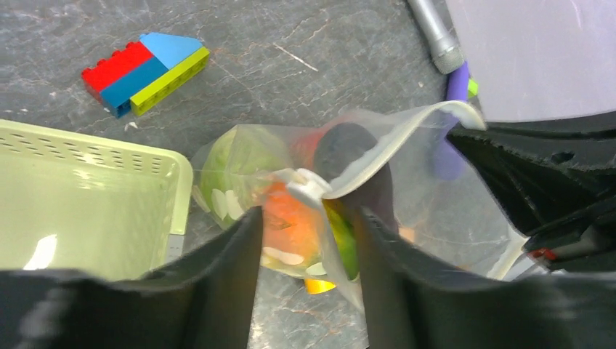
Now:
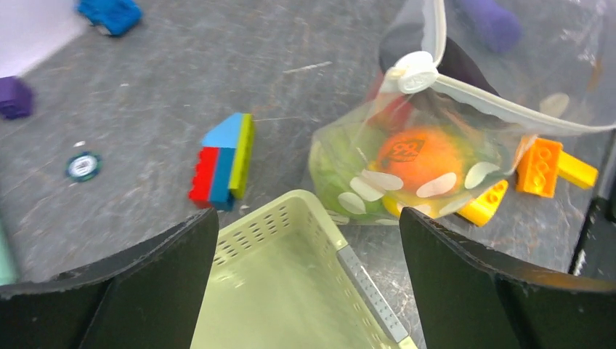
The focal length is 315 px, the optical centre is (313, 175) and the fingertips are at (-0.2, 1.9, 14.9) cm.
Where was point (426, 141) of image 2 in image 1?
[293, 226]
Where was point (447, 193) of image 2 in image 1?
[288, 264]
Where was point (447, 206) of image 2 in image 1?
[286, 270]
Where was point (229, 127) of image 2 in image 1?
[180, 46]
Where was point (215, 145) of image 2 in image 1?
[152, 49]
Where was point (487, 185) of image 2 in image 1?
[325, 276]
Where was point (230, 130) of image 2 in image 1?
[178, 49]
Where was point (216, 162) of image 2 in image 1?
[138, 65]
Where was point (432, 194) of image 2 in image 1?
[276, 258]
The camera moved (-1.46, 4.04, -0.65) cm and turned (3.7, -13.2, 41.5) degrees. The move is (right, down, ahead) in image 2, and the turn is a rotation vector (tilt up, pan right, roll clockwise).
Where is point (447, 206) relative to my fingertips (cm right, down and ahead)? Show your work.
Match in image 1: (286, 270)
Lens distortion: small
Corrected for the turn = (286, 270) rotated by (-3.7, 13.2, -41.5) degrees = (434, 262)
Disparity in y = 262 − 206 = 56 px
Pixels from centre = 262 − 175 = 87 px
Depth = (focal length × move down − pixels from centre × move ahead) / disparity = (315 × 4.04 − 87 × (-0.65)) / 56 = (1272.6 − (-56.55)) / 56 = 1329.15 / 56 = 23.7 cm
Right of the camera = (x − centre x) × depth / focal length = (447 − 313) × 23.7 / 315 = 10.1 cm
Down from the camera = (y − centre y) × depth / focal length = (206 − 175) × 23.7 / 315 = 2.3 cm
From the fingertips = (right, down, depth) − fingertips = (10.1, 2.3, 23.7) − (-0.2, 1.9, 14.9) = (10.3, 0.4, 8.8) cm
Between the fingers? no
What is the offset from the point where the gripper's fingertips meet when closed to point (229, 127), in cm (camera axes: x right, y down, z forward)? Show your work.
Match in image 1: (180, 46)
Lens distortion: small
Corrected for the turn = (180, 46) rotated by (-3.7, 13.2, -41.5) degrees = (216, 162)
Disparity in y = 162 − 127 = 35 px
Pixels from centre = 162 − 175 = -13 px
Depth = (focal length × move down − pixels from centre × move ahead) / disparity = (315 × 4.04 − (-13) × (-0.65)) / 35 = (1272.6 − 8.45) / 35 = 1264.15 / 35 = 36.1 cm
Right of the camera = (x − centre x) × depth / focal length = (229 − 313) × 36.1 / 315 = -9.6 cm
Down from the camera = (y − centre y) × depth / focal length = (127 − 175) × 36.1 / 315 = -5.5 cm
From the fingertips = (right, down, depth) − fingertips = (-9.6, -5.5, 36.1) − (-0.2, 1.9, 14.9) = (-9.4, -7.4, 21.2) cm
Between the fingers? no
